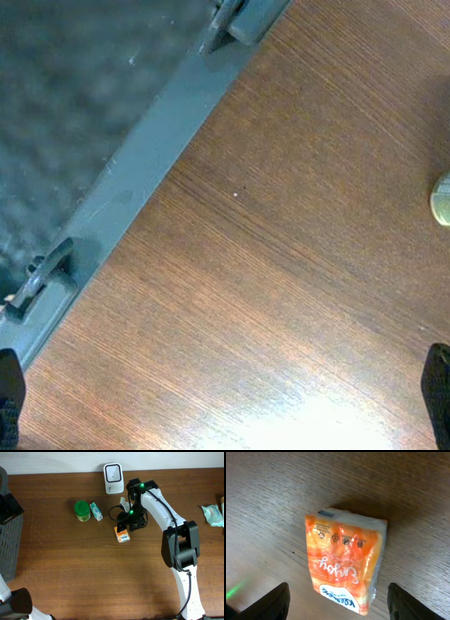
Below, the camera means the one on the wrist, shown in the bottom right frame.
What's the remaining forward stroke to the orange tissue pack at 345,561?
0.7 cm
